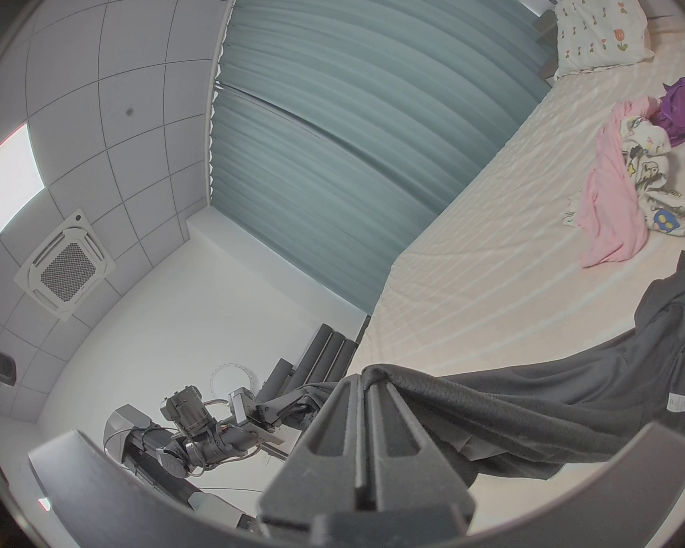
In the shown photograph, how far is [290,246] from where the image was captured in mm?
2618

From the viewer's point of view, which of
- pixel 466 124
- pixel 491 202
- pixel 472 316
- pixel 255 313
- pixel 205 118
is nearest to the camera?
pixel 472 316

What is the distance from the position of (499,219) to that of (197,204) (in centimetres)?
337.0

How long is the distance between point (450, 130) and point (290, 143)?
135.7 centimetres

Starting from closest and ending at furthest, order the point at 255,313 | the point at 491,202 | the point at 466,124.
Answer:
the point at 491,202, the point at 466,124, the point at 255,313

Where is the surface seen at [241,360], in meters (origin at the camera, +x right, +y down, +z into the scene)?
(-1.221, 1.034, 2.285)

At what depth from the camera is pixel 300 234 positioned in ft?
7.882

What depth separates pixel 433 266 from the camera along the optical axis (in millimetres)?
882

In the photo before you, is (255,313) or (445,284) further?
(255,313)

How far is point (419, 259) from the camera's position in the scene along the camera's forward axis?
112.5cm

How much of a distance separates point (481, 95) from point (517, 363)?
1.531 metres

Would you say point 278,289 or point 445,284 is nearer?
point 445,284

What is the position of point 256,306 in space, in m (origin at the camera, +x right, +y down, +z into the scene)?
(-1.142, 0.434, 2.668)

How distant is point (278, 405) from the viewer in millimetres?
261

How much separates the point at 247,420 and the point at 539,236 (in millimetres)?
660

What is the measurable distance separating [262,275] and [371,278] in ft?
4.483

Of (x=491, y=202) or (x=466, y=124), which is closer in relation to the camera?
(x=491, y=202)

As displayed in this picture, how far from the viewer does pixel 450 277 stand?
2.250 feet

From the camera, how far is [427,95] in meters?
1.033

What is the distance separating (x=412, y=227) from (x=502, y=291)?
1.441 metres

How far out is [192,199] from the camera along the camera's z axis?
2.395 m

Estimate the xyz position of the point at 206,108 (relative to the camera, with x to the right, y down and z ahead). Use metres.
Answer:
(-1.517, -1.776, 1.654)

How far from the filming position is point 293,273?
2.762 meters
